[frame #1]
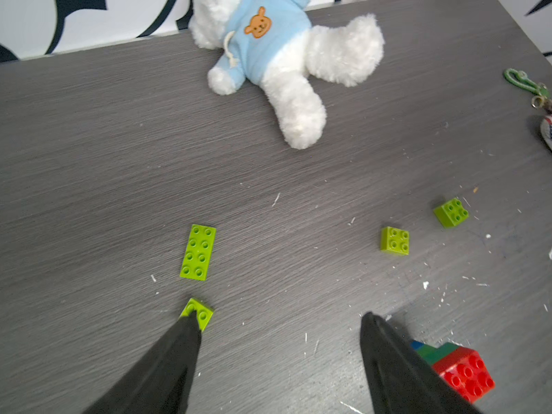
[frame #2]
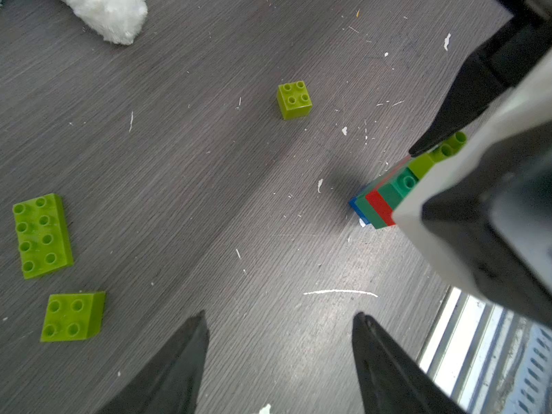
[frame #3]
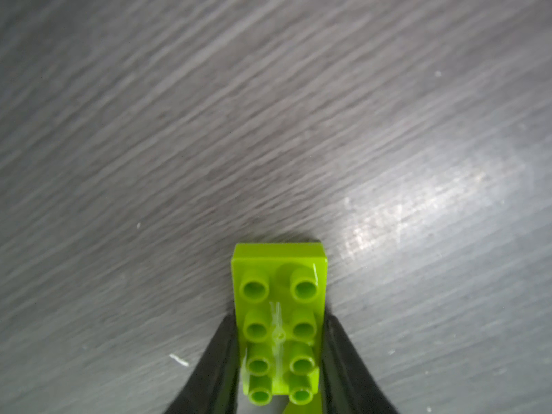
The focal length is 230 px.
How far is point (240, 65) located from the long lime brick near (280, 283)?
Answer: The distance is about 2.5 in.
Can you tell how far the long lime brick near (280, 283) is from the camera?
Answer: Estimated at 3.0 in.
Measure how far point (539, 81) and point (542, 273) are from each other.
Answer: Just about 2.6 in.
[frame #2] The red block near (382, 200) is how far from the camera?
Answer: Depth: 7.2 in.
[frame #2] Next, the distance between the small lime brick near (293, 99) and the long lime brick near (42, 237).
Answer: It comes to 10.3 in.
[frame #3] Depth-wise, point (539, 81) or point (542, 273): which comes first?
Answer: Point (539, 81) is the nearer one.
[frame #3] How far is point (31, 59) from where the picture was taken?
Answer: It's roughly 2.4 in from the lens.
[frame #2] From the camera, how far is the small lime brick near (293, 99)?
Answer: Approximately 9.9 in.
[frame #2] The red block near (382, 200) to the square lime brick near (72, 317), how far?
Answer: About 10.1 in, straight-line.
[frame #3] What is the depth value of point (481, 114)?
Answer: 2.7 in from the camera.
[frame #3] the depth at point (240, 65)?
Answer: Maybe 2.5 in.
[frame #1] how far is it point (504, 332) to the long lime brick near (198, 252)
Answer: Close to 16.9 in.
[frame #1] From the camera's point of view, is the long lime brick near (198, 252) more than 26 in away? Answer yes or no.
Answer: no
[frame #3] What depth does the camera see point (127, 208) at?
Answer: I'd estimate 3.1 in.
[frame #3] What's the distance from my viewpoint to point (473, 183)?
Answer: 3.0 in from the camera.
